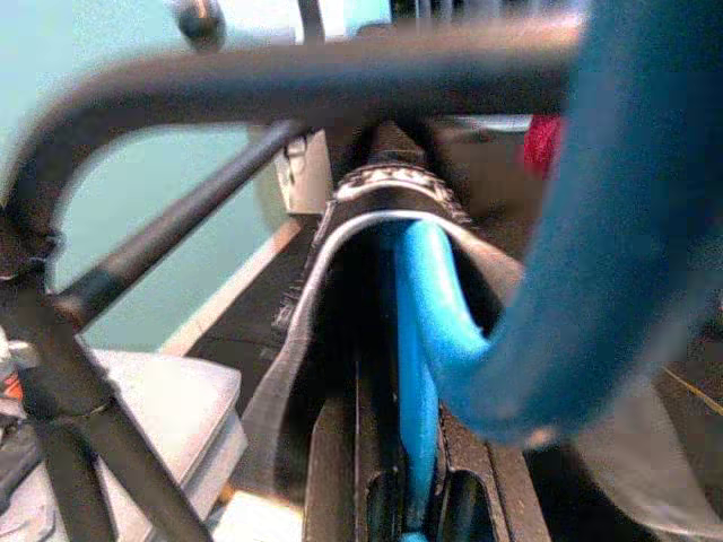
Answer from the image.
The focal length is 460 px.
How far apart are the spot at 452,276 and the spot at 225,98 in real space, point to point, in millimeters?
39
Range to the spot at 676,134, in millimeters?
47
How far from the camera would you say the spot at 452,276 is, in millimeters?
65
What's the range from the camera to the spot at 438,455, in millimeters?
66
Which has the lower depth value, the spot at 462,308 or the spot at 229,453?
spot at 462,308
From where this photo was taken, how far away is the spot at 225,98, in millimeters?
60
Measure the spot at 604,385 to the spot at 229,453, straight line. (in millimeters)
921
